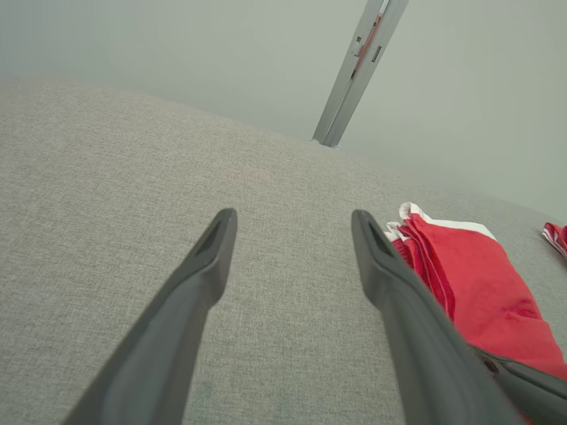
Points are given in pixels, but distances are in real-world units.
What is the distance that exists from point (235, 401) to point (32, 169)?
0.824 ft

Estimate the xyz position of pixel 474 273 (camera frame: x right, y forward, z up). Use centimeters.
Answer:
(16.0, 23.9, -5.1)

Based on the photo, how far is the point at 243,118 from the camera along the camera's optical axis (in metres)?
0.739

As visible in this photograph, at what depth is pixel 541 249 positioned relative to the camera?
1.387 ft

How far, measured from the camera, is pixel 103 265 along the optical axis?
7.90 inches

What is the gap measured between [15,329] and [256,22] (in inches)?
25.80

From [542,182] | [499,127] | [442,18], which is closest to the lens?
[442,18]

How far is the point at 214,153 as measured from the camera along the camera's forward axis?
33.7 cm

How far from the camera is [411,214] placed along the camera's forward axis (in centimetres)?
27.1

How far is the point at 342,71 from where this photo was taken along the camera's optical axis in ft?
2.179

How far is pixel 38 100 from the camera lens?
0.326m

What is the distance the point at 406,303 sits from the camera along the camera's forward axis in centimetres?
6.9

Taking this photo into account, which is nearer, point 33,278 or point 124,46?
point 33,278

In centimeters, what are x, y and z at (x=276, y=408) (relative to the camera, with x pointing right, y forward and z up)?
(-0.4, 17.6, -11.9)

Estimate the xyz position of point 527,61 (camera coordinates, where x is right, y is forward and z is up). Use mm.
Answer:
(576, 639, 357)

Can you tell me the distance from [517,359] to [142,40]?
0.813 meters

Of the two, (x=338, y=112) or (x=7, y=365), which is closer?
(x=7, y=365)

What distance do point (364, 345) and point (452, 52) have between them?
2.306 ft

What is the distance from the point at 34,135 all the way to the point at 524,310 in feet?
1.575

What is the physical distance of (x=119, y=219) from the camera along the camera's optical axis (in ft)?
0.755

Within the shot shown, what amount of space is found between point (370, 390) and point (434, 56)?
71.4cm

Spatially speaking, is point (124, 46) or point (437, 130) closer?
point (124, 46)

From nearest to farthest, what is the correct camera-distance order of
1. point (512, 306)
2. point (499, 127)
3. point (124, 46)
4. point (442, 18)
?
point (512, 306), point (442, 18), point (124, 46), point (499, 127)
